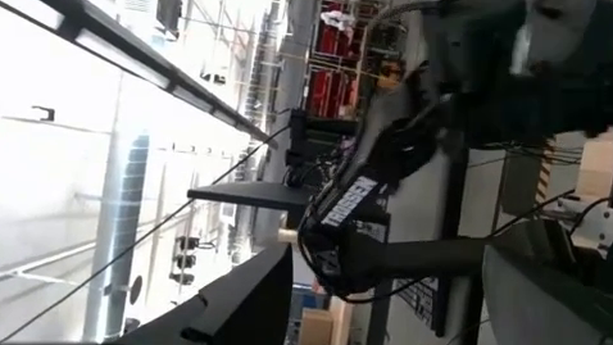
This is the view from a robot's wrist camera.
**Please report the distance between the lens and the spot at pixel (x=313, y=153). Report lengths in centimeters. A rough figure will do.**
Around 130 cm.

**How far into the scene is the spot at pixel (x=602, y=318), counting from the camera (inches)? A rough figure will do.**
Approximately 2 in.

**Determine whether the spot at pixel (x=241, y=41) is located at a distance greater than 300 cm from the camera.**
Yep.

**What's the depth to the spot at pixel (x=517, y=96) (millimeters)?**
The depth is 340 mm.

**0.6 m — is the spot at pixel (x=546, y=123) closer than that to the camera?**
Yep.

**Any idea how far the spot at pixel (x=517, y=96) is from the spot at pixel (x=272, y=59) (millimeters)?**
Best guess: 4943 mm.

